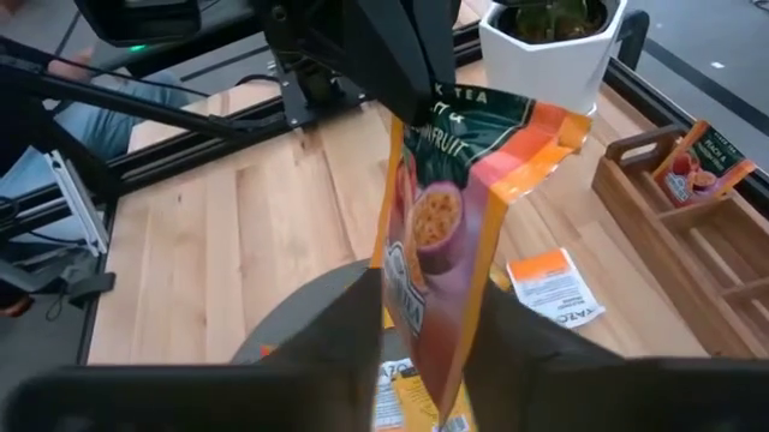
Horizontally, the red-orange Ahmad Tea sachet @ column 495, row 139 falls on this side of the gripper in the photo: right
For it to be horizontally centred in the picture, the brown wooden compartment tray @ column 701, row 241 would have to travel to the left.
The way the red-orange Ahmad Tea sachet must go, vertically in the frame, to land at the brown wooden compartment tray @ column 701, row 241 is down.
